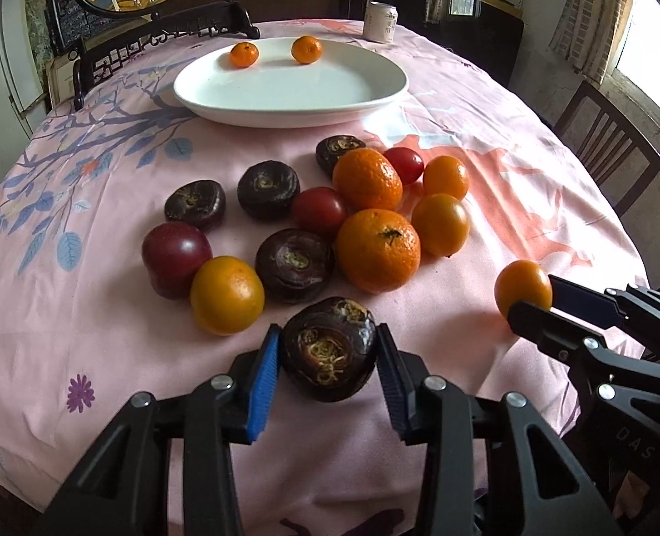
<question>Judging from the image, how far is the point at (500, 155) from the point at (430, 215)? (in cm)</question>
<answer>Somewhere around 16 cm.</answer>
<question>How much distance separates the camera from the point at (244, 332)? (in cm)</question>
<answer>It's 13 cm away.</answer>
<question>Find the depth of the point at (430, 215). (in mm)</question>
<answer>Its depth is about 152 mm.</answer>
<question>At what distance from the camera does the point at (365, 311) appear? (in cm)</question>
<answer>I'd say 12 cm.</answer>
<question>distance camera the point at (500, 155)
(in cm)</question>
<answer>The camera is 23 cm from the point at (500, 155).</answer>
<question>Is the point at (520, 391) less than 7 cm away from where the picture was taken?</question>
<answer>no</answer>
